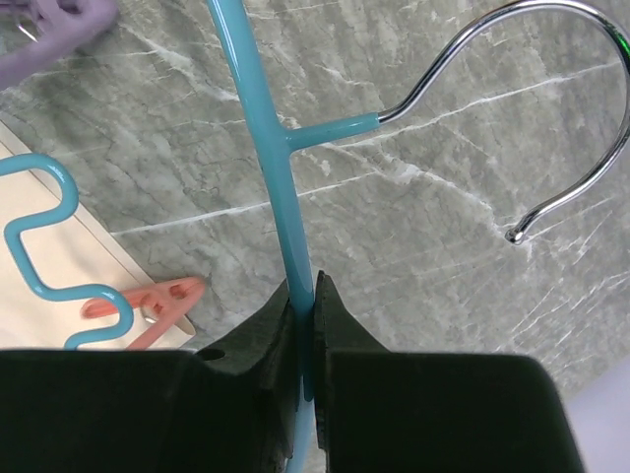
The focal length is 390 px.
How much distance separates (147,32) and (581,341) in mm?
462

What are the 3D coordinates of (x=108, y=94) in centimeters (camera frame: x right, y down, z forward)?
(-9.4, -6.2, 16.9)

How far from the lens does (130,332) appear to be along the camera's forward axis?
0.211 m

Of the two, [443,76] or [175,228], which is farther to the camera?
[443,76]

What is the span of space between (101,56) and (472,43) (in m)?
0.194

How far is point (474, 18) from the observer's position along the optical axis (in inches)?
8.56

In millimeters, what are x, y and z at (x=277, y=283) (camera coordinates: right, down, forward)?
(-28, 30, 238)

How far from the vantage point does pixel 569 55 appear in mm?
252

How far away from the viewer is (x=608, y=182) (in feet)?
1.037

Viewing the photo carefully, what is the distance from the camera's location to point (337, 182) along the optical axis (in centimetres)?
22.6

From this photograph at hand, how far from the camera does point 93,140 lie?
174 mm

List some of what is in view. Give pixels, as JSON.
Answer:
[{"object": "metal hook", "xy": [629, 113]}]

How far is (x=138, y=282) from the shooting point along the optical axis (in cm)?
20.5

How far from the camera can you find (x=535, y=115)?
0.261 meters

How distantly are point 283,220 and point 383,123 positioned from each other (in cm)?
14.1

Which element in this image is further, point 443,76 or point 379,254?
point 379,254

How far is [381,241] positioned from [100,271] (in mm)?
163

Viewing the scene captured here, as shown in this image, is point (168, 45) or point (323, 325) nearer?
point (323, 325)
